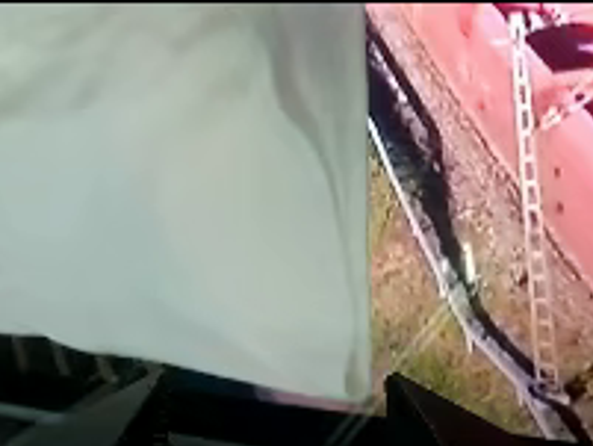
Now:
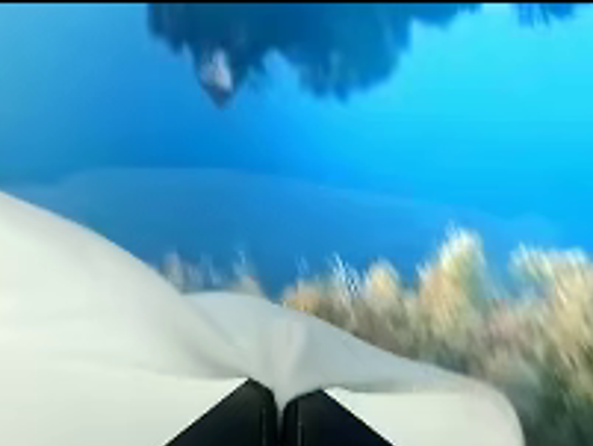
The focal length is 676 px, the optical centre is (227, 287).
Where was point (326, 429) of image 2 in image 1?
on the gripper
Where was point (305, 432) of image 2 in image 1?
on the gripper
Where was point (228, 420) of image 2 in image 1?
on the gripper
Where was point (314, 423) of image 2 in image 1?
on the gripper
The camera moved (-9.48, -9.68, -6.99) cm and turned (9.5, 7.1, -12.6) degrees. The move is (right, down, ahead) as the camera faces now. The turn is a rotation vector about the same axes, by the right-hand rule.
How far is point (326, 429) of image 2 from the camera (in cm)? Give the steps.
Same point in image 1: it moves with the camera, so can't triangulate
Depth by eye ≈ 12.6 cm
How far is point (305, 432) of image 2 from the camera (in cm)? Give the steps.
Same point in image 1: it moves with the camera, so can't triangulate
Depth by eye ≈ 12.8 cm
